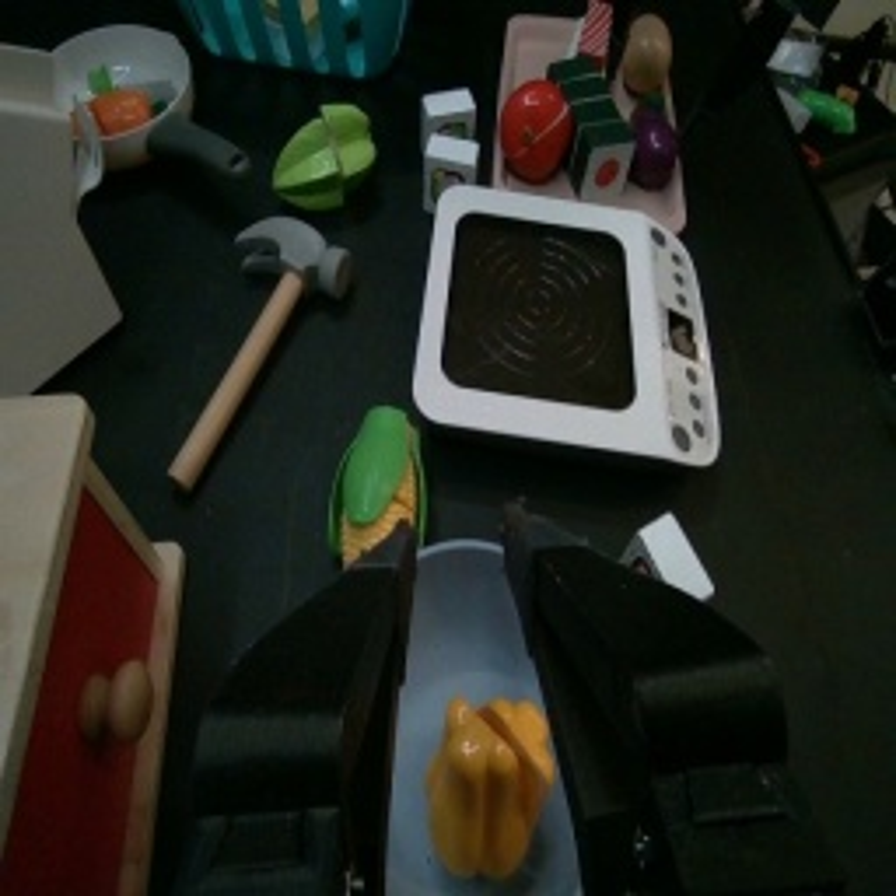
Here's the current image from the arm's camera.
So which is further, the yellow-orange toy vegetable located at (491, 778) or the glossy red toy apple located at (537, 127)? The glossy red toy apple
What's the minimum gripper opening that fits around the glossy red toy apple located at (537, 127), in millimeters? 53 millimeters
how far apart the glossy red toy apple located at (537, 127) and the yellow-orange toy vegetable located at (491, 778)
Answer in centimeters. 34.7 centimeters
